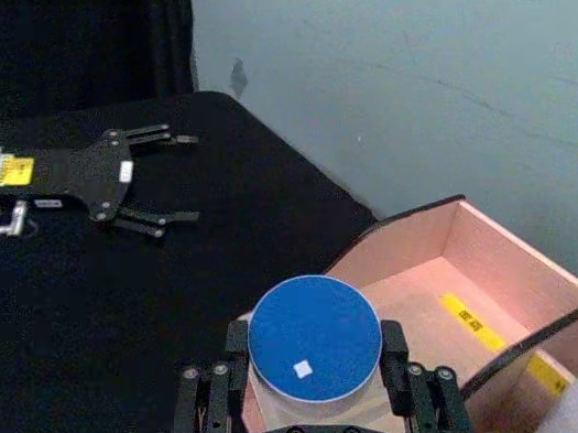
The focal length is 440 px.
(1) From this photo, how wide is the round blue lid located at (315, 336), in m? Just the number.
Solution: 0.046
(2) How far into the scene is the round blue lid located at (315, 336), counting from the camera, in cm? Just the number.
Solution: 14.9
